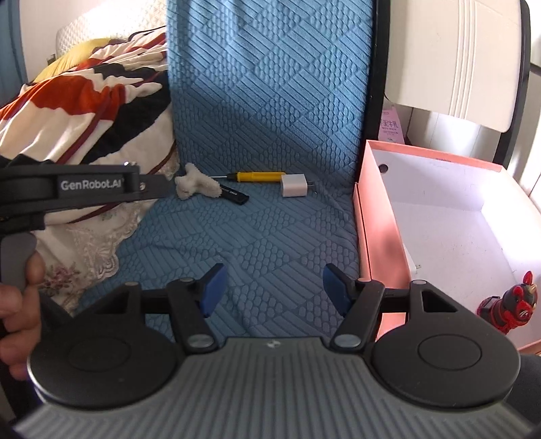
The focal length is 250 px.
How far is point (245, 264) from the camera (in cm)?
33.4
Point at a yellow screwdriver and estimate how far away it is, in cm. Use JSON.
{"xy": [256, 177], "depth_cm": 47.1}
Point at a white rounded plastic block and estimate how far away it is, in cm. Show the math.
Pixel: (293, 183)
Endpoints: (281, 185), (307, 185)
Size in the image = 307 - 281 = 26 px
True size ~ 4.6 cm
Depth = focal length * true size / size in the image = 250 * 4.6 / 26 = 44.2 cm
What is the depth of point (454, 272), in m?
0.304
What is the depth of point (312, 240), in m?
0.367
